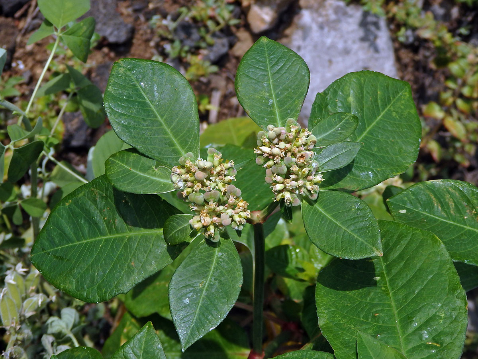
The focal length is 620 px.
Operator: Determine the physical width of the small oval leaf near (204, 288).
Robot: 2.3 cm
Operator: How broad is the green leaf near (102, 242)?
Robot: 4.2 cm
Operator: How far should the jaws open to grab the flower cluster near (210, 193)?
Robot: 1.8 cm
Operator: gripper aperture needed for the green stem near (258, 288)?
Robot: 0.3 cm
Operator: Next: overall length of the small oval leaf near (204, 288).
Robot: 4.0 cm
Operator: Compare the depth of the green stem near (258, 288) and the flower cluster near (210, 193). Which is farther?
Robot: the green stem
